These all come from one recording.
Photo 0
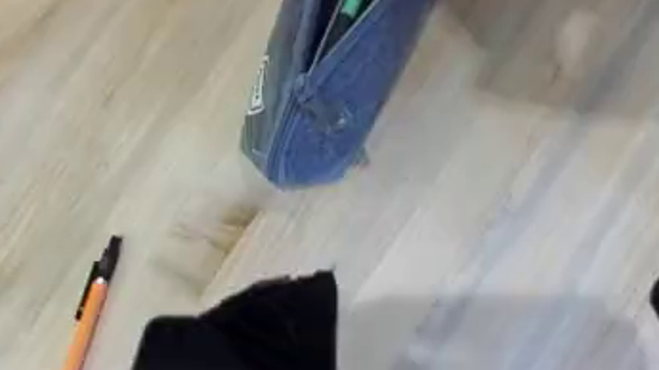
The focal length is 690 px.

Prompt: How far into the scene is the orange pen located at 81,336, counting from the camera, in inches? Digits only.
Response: 18.9

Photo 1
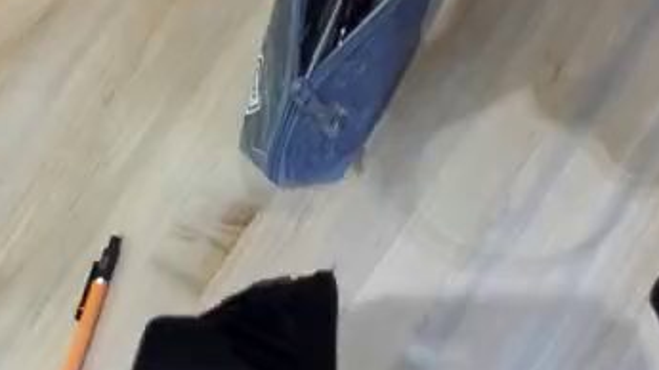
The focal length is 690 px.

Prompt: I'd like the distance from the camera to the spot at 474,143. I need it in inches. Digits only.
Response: 18.9

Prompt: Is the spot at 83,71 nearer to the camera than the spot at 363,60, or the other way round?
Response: spot at 363,60

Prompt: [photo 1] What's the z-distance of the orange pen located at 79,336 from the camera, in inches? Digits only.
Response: 18.9

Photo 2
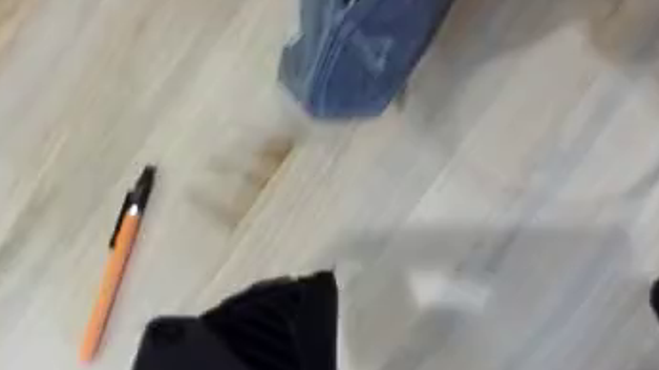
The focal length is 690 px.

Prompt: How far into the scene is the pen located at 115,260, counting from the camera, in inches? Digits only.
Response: 18.9

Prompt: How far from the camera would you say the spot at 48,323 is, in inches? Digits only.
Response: 19.3

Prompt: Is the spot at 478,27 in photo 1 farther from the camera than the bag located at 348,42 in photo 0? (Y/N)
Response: Y

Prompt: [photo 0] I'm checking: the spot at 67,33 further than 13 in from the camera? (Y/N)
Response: Y

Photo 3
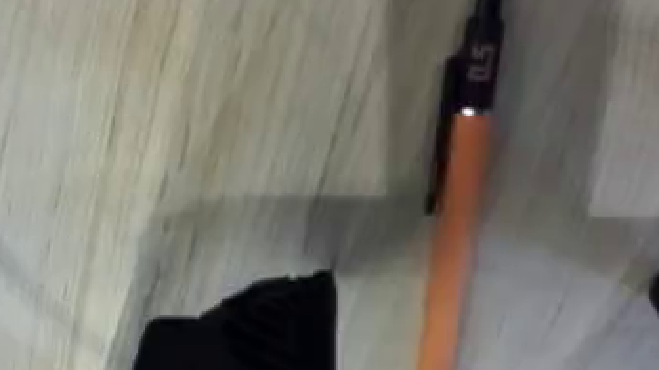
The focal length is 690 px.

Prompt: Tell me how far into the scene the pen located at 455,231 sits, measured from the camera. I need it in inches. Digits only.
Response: 7.7

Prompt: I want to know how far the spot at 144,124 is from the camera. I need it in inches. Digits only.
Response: 7.8

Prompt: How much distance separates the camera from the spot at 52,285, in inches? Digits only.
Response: 8.5

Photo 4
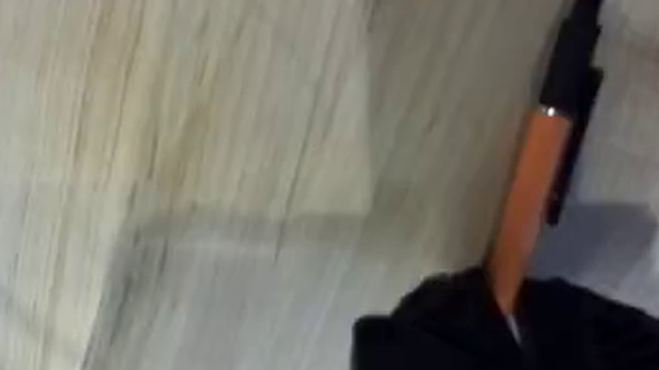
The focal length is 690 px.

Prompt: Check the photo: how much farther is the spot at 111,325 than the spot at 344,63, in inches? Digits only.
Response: 1.2

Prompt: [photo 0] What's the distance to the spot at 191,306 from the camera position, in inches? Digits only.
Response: 19.0

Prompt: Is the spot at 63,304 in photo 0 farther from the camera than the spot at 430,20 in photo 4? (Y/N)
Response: Y

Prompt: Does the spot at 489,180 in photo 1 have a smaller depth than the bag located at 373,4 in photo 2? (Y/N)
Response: N

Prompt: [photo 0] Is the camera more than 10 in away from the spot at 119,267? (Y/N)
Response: Y

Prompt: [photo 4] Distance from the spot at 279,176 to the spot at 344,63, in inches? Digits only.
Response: 1.4

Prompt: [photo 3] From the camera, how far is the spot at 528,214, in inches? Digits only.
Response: 7.9

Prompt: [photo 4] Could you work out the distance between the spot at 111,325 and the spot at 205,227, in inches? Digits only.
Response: 1.8

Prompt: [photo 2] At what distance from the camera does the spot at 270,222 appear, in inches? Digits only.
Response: 18.6

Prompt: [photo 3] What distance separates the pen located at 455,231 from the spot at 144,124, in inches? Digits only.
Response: 3.6

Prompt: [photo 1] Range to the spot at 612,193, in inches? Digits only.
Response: 18.1

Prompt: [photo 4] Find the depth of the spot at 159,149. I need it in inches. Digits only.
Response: 7.7

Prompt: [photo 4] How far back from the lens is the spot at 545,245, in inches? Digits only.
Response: 8.0

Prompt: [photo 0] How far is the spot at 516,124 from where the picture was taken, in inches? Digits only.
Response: 18.9

